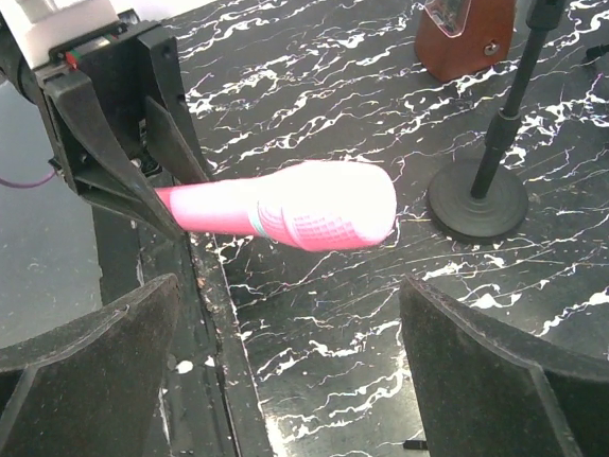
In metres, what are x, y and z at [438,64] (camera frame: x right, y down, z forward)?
(0.183, -0.224, 0.571)

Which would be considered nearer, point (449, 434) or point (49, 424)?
point (49, 424)

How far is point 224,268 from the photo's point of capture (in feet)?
1.62

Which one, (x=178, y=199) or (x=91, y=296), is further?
(x=91, y=296)

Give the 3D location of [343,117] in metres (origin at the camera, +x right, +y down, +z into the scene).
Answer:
(0.053, -0.154, 0.580)

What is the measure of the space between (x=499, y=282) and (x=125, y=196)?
0.37m

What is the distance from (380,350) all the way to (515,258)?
176mm

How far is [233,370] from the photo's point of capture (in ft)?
1.46

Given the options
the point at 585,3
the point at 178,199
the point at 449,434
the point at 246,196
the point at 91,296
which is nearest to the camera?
the point at 449,434

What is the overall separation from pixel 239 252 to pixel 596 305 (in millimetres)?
381

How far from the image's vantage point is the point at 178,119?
0.27m

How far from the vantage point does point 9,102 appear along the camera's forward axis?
0.72m

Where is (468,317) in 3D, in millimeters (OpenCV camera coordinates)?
(40, 22, 103)

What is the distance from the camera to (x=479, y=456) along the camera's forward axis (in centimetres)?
8.8

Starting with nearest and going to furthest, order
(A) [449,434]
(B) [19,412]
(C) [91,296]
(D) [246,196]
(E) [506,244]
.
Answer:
(B) [19,412], (A) [449,434], (D) [246,196], (E) [506,244], (C) [91,296]

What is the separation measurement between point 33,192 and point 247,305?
0.39 metres

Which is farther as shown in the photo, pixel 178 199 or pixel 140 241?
pixel 140 241

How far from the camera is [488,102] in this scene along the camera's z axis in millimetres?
554

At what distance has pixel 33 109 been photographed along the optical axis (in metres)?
0.70

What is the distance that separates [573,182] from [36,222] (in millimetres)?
696

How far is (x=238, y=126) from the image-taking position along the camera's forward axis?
0.60 meters

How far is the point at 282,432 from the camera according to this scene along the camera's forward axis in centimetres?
40.1

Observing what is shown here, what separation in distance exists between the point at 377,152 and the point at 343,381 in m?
0.29
